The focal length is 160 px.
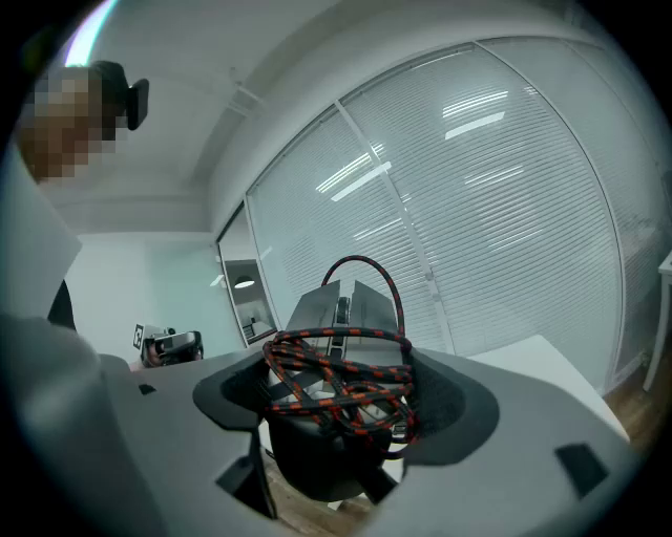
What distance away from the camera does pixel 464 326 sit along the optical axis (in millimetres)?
619

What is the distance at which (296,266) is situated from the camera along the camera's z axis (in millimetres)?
1139

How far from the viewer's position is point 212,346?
5.048 feet

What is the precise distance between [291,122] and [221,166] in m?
1.466

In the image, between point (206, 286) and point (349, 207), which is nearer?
point (349, 207)

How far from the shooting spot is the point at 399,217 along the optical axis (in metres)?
0.751

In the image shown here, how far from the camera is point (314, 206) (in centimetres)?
101.5

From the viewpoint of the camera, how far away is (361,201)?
84.7 centimetres

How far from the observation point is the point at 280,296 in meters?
1.266

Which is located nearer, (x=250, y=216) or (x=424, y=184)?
(x=424, y=184)

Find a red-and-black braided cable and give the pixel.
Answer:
[338, 379]

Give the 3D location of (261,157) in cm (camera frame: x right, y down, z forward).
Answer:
(-70.0, -102.6, 123.1)

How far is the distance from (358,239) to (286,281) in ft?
2.221

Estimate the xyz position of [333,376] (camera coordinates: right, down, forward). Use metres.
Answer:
(-0.002, 0.062, 0.079)

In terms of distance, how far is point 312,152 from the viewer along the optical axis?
0.990 meters

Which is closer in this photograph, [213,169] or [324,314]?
[324,314]

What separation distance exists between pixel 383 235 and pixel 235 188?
1.705 m

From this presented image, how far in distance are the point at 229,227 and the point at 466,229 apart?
88.98 inches
